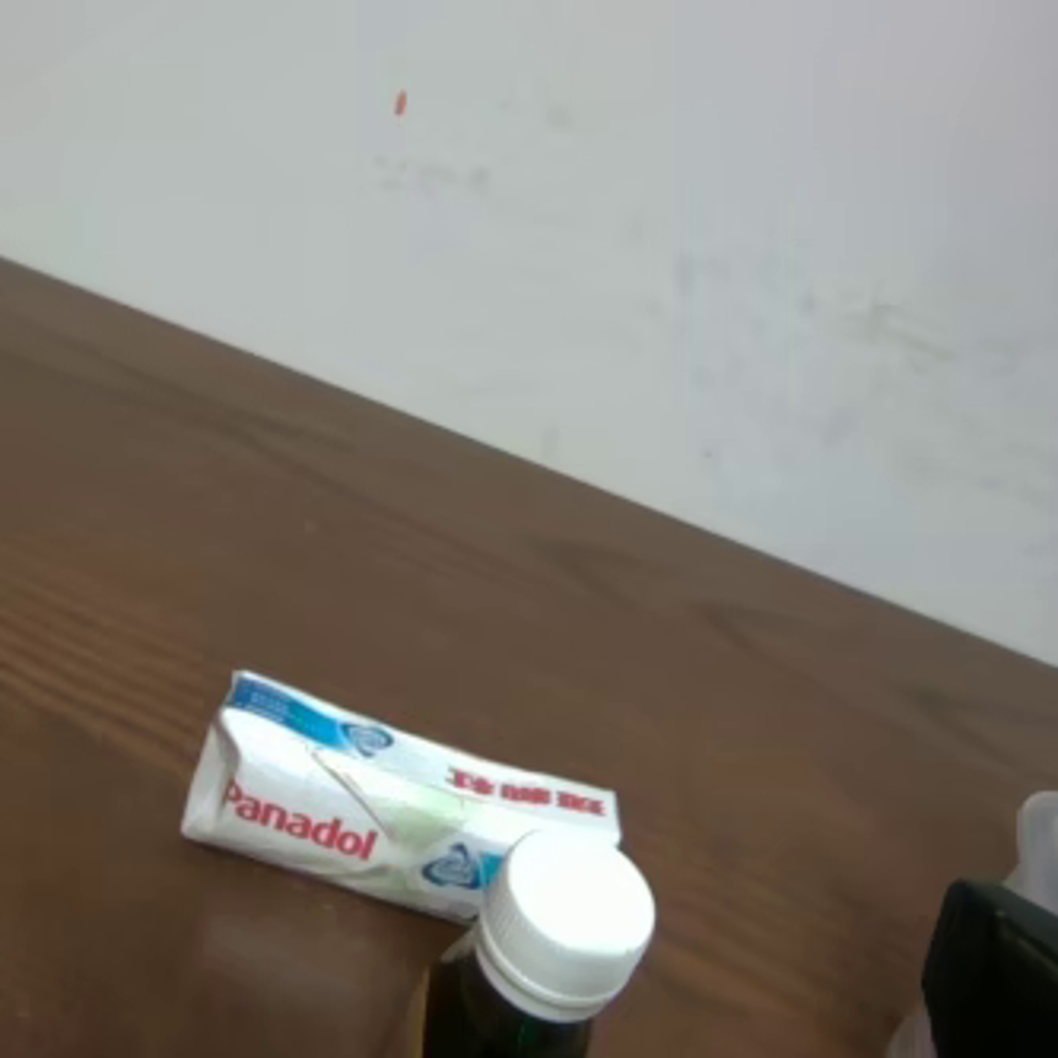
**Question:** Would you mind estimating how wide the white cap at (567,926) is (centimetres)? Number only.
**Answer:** 2.8

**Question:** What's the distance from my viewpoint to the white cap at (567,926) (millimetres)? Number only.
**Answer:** 182

